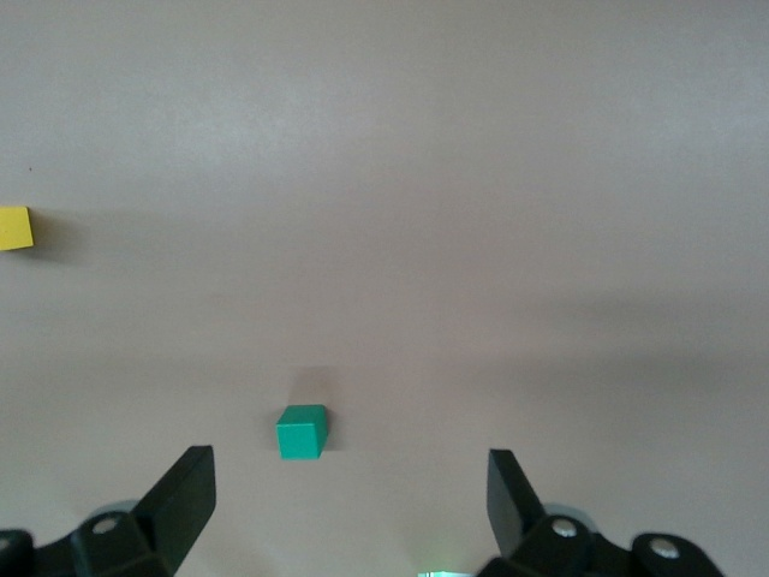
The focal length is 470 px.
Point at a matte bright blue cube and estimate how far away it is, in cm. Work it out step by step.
Pixel: (303, 429)
Endpoints: (302, 405), (302, 459)
Apparent size = 459 − 405 = 54 px
True size ≈ 6.6 cm
Distance from the camera = focal length × true size ÷ apparent size = 470 × 6.6 ÷ 54 = 57.4 cm
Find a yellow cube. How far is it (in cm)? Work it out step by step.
Pixel: (15, 216)
Endpoints: (16, 207), (16, 248)
Apparent size = 248 − 207 = 41 px
True size ≈ 5.1 cm
Distance from the camera = focal length × true size ÷ apparent size = 470 × 5.1 ÷ 41 = 58.5 cm
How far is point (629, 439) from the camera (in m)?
0.579
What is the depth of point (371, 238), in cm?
55.1
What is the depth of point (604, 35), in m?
0.481
